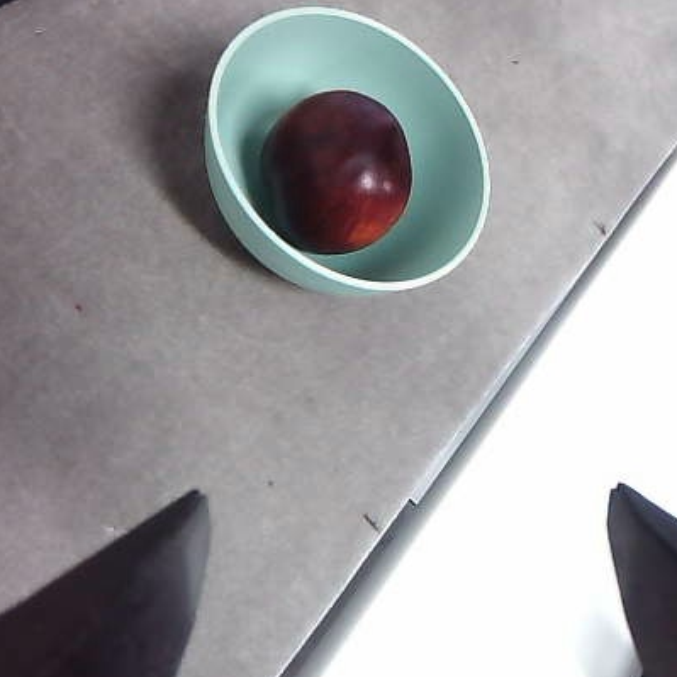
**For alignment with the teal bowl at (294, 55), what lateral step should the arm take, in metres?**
left 0.051

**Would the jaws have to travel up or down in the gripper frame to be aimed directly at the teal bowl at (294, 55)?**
up

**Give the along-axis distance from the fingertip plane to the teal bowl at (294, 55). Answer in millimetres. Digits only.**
244

